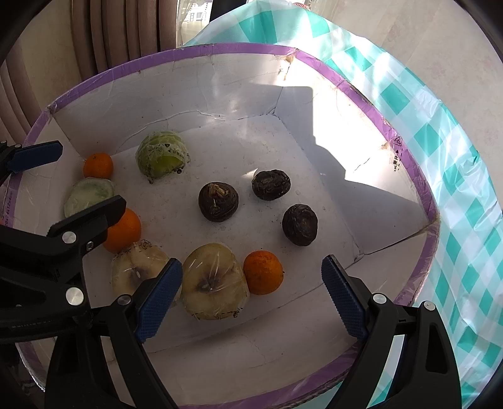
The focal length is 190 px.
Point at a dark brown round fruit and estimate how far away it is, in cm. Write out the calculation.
Position in the image: (299, 223)
Edges: (286, 210), (314, 238)
Size in pixels = sqrt((314 - 286)^2 + (238 - 210)^2) = 40 px
Physical size: about 3.9 cm
Depth = focal length * physical size / size in pixels = 190 * 3.9 / 40 = 18.5 cm
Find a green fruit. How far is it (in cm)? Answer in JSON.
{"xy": [161, 154], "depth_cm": 17.7}
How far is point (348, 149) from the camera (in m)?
0.187
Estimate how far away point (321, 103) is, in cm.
19.3
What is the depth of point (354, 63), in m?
0.265
